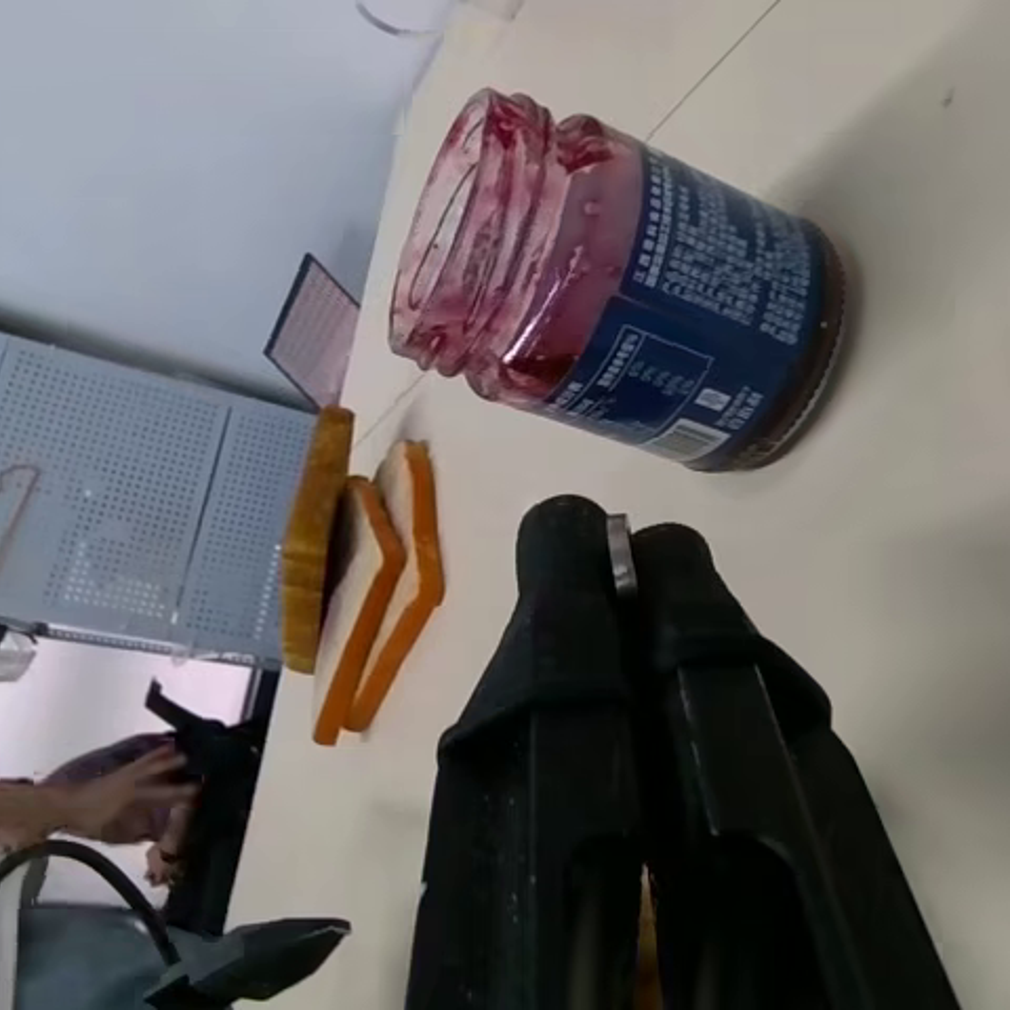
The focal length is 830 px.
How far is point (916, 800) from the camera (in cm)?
13.0
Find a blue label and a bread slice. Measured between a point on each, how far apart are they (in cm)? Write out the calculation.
Blue label: pixel (695, 348), depth ≈ 14.8 cm
Bread slice: pixel (405, 478), depth ≈ 40.7 cm
Offset in the image plane ≈ 9.2 cm
Depth offset = 40.7 - 14.8 = 25.9 cm
Distance = √(offset in the image plane² + depth offset²) = √(9.2² + 25.9²) = 27.5 cm
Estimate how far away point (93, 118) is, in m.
0.88
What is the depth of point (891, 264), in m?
0.17
